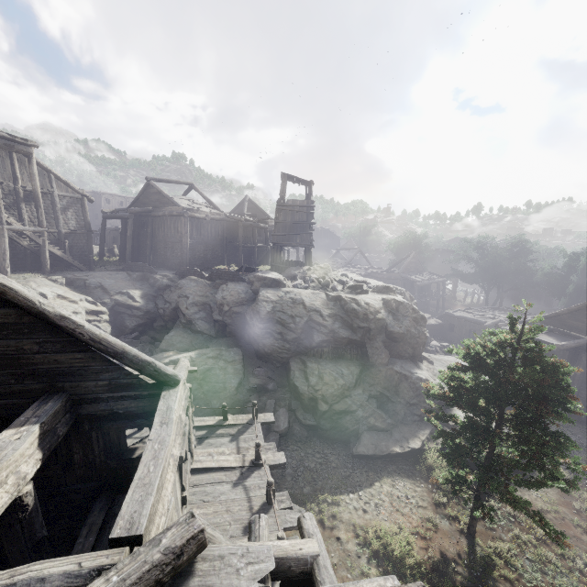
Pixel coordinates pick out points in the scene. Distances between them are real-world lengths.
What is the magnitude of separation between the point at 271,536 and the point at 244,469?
2228 mm

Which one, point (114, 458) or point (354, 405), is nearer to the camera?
point (114, 458)

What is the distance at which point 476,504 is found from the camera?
10289 mm

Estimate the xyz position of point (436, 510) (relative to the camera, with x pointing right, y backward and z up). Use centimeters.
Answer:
(547, -1125, -831)

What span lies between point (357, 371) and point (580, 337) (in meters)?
15.5

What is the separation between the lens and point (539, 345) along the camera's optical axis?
9.13 m

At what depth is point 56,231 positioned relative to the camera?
906 inches

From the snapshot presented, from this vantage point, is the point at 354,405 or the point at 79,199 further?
the point at 79,199

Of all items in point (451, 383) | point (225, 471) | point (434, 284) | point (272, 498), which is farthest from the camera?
point (434, 284)

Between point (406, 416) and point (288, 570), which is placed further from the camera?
point (406, 416)

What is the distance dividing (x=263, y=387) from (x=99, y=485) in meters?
9.11

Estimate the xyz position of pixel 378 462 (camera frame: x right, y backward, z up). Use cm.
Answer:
(386, -1335, -770)

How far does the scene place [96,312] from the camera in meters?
19.7

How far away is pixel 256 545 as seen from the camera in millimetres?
3953

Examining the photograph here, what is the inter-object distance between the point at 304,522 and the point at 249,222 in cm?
2890

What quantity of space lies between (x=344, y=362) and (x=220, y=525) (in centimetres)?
1048

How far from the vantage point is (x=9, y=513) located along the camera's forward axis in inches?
201

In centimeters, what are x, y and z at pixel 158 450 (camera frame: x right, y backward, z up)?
(-245, -532, -285)

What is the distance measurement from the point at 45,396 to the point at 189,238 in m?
22.0

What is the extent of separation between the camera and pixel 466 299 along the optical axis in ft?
188

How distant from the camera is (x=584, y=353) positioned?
18.5 metres

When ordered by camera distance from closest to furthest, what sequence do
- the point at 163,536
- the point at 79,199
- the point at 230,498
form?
the point at 163,536
the point at 230,498
the point at 79,199

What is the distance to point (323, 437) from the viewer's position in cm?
1445
